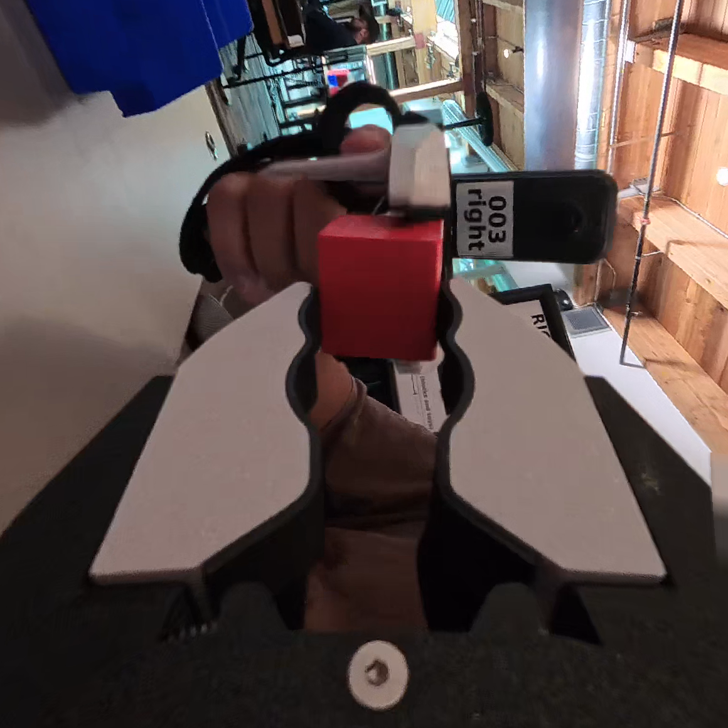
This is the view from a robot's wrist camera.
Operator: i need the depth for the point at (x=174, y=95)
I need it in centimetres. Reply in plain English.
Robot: The point at (x=174, y=95) has a depth from the camera of 31.9 cm.
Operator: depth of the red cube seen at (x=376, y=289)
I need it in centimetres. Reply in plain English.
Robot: The camera sees the red cube seen at (x=376, y=289) at a depth of 12.2 cm.
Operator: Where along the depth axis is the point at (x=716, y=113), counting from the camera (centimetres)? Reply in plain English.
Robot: Measured from the camera, the point at (x=716, y=113) is 333.1 cm away.
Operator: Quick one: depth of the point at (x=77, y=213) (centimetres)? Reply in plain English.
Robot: The camera sees the point at (x=77, y=213) at a depth of 30.8 cm.
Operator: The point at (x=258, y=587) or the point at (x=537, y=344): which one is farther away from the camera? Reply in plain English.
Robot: Between the point at (x=258, y=587) and the point at (x=537, y=344), the object deeper in the scene is the point at (x=537, y=344).
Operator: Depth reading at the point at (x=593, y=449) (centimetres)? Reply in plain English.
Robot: The point at (x=593, y=449) lies at roughly 7.8 cm from the camera.
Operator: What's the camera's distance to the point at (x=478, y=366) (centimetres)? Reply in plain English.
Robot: The estimated depth of the point at (x=478, y=366) from the camera is 9.5 cm.
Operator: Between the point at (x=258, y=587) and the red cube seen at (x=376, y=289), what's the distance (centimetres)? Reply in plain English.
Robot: Measured in 3D, the distance from the point at (x=258, y=587) to the red cube seen at (x=376, y=289) is 7.6 cm.
